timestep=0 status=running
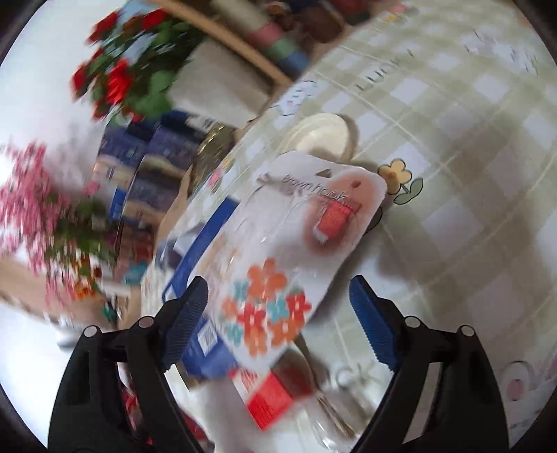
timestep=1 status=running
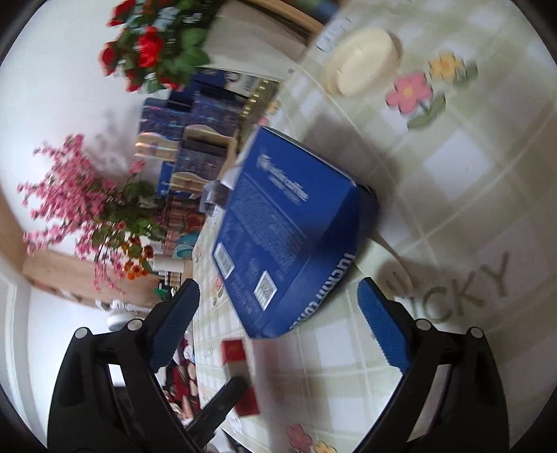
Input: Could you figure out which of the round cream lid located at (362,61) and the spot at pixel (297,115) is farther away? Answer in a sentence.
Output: The spot at pixel (297,115) sits farther back.
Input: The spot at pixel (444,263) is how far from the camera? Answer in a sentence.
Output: It's 86mm away.
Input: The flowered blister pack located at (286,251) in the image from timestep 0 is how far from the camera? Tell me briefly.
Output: Roughly 146mm from the viewpoint.
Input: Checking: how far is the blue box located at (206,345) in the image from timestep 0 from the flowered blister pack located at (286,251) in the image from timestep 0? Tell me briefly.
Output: Approximately 118mm.
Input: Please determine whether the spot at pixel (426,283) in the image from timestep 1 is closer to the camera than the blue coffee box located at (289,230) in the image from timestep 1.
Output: yes
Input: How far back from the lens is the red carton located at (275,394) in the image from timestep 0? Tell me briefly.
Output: 125mm, roughly.
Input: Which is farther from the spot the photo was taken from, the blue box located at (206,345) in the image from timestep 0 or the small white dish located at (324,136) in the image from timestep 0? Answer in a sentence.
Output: That would be the small white dish.
